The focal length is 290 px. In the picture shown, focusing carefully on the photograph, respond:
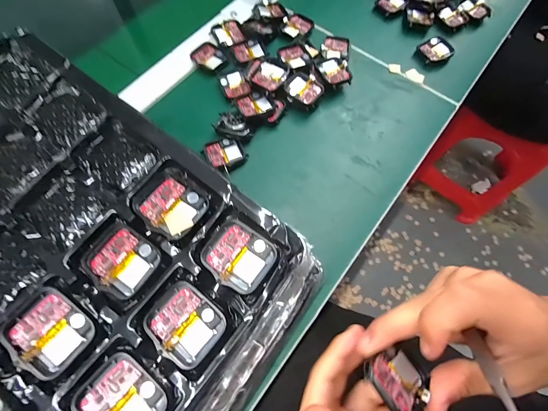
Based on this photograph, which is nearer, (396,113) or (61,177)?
(61,177)

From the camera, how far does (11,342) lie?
0.159 meters

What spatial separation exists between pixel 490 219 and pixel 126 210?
4.282 feet

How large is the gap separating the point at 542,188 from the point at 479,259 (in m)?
0.758

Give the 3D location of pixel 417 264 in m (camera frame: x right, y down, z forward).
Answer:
(0.511, 0.211, 1.020)

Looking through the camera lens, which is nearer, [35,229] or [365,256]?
[35,229]

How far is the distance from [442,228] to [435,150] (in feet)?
1.035

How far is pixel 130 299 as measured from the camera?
176 millimetres

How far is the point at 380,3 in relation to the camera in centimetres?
41.3

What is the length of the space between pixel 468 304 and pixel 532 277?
1228 mm

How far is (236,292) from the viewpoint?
0.581 ft

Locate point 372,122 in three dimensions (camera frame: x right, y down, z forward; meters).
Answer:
(0.120, -0.101, 0.350)

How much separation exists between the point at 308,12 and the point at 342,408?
0.490 m

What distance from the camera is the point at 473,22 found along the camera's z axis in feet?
1.337

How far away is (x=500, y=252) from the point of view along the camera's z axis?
1.061 m

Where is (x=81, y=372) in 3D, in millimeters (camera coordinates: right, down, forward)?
(-106, 92, 159)

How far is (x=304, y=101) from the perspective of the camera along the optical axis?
33.9 centimetres

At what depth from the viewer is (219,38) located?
0.382 m

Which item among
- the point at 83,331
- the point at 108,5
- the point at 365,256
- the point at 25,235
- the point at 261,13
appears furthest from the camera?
the point at 365,256

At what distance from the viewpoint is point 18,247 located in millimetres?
188

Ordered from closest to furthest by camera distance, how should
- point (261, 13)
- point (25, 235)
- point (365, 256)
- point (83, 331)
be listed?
1. point (83, 331)
2. point (25, 235)
3. point (261, 13)
4. point (365, 256)

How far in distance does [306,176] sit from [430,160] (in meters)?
0.856

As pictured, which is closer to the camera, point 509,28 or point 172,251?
point 172,251
